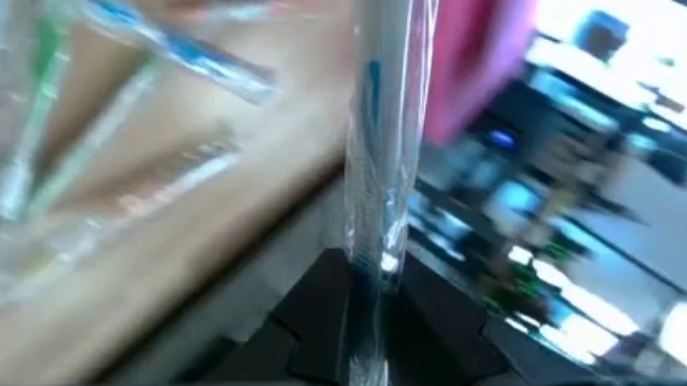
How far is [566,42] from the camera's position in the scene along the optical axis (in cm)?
363.8

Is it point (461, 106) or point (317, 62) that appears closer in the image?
point (317, 62)

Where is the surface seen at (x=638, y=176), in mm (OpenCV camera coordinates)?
(1968, -112, 3644)

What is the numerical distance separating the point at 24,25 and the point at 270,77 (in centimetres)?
18.9

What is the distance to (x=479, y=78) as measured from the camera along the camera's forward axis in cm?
63.4

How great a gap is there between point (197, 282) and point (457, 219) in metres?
3.214

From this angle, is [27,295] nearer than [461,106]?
Yes

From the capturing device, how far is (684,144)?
3.547 m

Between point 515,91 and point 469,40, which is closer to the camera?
point 469,40

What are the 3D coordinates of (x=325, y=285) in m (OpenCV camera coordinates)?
(-0.003, 0.015, 0.086)

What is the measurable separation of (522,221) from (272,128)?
3.495 meters

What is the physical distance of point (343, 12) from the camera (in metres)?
0.417

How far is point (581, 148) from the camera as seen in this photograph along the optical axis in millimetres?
3682

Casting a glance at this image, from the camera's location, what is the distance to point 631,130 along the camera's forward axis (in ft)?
11.925

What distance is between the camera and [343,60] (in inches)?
18.11

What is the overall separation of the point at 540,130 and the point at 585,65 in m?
0.512

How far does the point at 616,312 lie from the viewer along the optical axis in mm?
3723

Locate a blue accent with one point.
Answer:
(374, 91)
